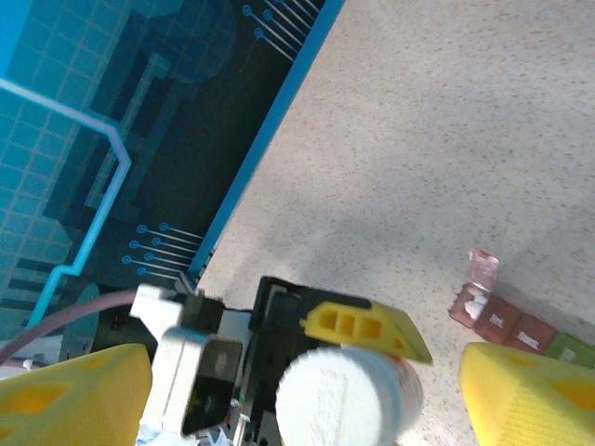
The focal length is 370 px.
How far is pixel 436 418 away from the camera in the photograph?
0.358 meters

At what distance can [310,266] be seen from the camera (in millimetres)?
543

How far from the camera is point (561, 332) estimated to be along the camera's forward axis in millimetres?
308

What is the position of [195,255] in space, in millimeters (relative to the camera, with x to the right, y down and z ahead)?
(-232, 66, 818)

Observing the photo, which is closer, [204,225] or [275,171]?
[275,171]

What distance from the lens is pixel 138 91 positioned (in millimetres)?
625

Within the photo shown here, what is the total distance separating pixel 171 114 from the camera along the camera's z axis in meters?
0.672

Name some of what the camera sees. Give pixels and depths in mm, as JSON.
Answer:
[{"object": "compartment strip", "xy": [511, 321], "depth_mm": 317}]

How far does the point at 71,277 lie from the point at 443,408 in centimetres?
67.3

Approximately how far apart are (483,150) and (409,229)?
0.121 metres

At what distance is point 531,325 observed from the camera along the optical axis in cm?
30.6

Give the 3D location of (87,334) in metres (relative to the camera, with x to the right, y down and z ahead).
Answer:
(-0.130, 0.066, 0.221)

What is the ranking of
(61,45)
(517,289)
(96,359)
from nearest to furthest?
(96,359)
(517,289)
(61,45)

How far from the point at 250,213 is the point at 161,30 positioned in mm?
347

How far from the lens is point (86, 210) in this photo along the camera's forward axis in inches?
25.89

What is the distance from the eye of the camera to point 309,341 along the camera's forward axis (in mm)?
225

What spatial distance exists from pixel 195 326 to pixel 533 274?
0.314m

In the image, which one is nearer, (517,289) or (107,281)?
(517,289)
